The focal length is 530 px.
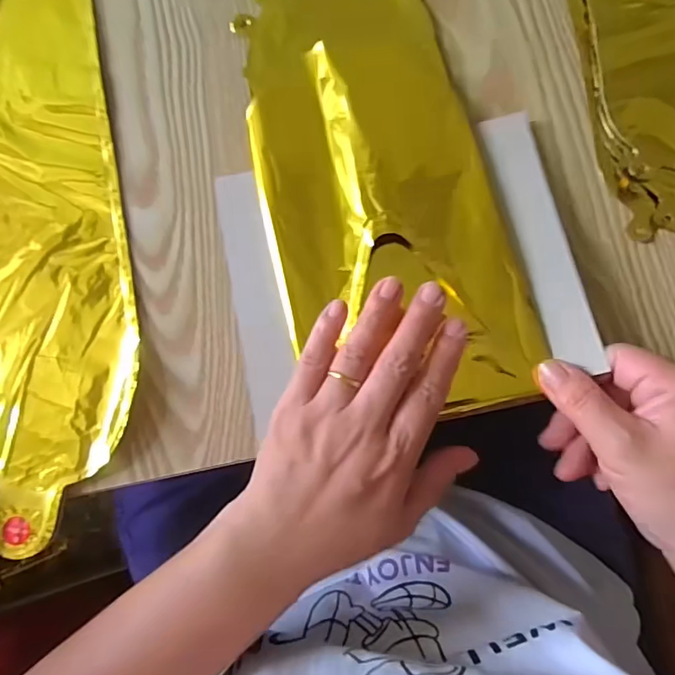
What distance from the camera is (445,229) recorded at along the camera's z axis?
302mm

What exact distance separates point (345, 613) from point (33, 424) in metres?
0.215

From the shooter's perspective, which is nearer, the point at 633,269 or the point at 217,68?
the point at 633,269

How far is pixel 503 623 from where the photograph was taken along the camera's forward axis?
290 mm

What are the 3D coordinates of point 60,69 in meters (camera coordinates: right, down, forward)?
(-0.175, -0.171, 0.344)

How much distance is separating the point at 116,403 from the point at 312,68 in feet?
0.758

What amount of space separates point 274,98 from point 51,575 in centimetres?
77.8

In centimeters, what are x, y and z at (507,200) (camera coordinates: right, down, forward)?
(10.0, -8.0, 30.7)

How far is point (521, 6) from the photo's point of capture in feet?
1.114

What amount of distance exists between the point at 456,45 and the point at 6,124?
11.36 inches

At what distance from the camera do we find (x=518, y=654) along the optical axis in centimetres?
26.6

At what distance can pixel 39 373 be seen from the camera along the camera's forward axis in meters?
0.312

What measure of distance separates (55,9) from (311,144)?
0.642 feet

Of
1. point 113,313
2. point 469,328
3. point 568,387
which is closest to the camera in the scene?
point 568,387

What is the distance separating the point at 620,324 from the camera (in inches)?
11.87

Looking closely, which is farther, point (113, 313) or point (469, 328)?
point (113, 313)

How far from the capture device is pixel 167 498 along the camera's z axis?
52.0 centimetres

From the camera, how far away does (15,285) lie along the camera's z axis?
32.5cm

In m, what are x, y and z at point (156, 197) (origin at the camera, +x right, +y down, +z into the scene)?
(-0.111, -0.086, 0.330)

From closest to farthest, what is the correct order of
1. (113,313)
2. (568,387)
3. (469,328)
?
(568,387)
(469,328)
(113,313)

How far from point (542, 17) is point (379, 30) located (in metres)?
0.105

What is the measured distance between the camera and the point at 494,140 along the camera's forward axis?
1.043 ft

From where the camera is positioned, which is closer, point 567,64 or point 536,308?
point 536,308
